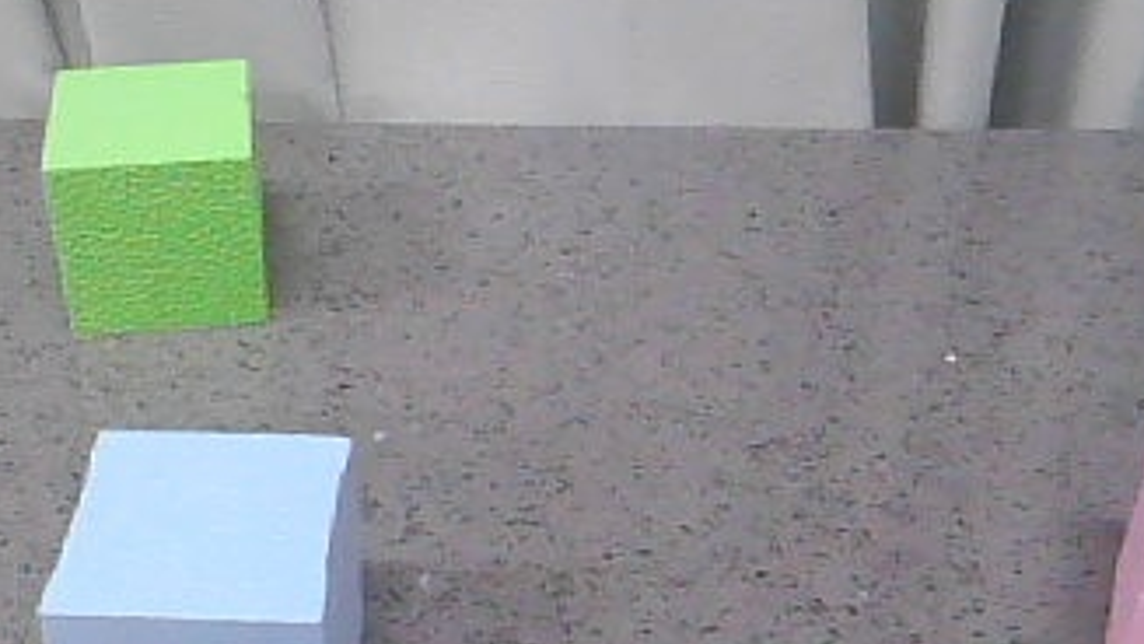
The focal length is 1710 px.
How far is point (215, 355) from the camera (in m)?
0.527
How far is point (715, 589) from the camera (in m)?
0.443
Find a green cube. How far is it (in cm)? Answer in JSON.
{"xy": [148, 148], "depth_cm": 50.5}
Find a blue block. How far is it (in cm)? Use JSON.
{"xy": [201, 603], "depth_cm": 35.6}
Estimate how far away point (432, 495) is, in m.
0.475
